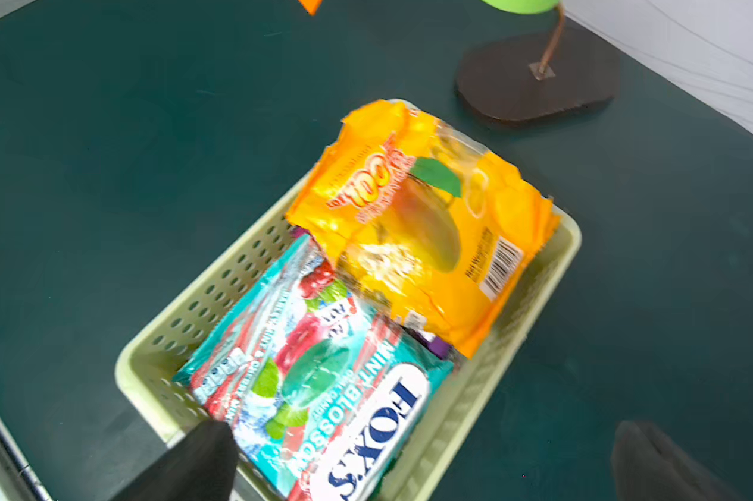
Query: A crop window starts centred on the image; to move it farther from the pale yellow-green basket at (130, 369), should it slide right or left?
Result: right
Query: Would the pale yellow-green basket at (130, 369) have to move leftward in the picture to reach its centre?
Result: no
